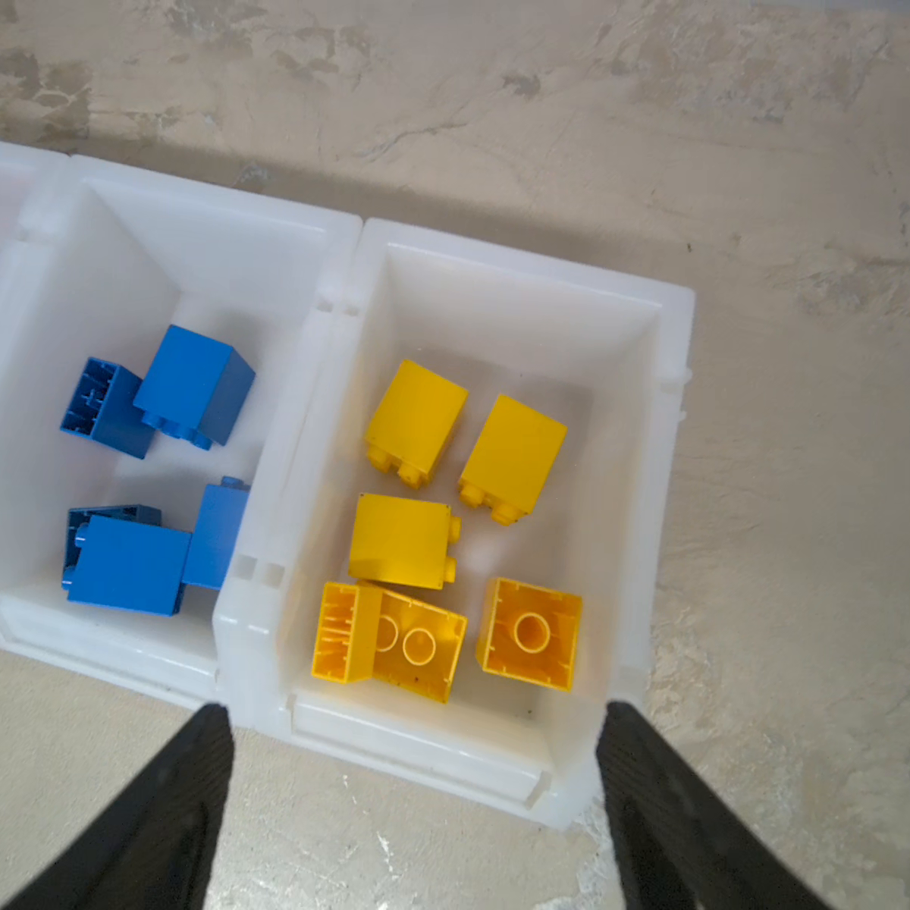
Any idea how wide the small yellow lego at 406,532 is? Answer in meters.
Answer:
Close to 0.038 m.
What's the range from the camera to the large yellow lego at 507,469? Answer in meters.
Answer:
The depth is 0.211 m.
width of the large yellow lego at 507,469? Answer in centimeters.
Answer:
3.1 cm or so.
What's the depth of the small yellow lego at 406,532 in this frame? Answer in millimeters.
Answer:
Its depth is about 207 mm.
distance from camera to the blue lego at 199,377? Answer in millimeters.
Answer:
Approximately 226 mm.
